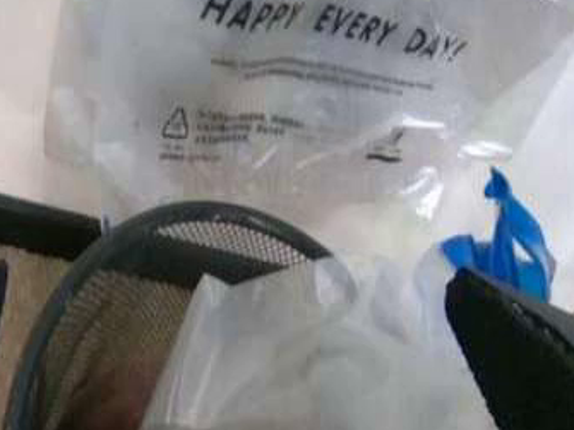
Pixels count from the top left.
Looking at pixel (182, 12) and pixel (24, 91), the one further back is pixel (24, 91).
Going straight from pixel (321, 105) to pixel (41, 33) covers 21 centimetres.
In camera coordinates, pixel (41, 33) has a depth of 39 centimetres.
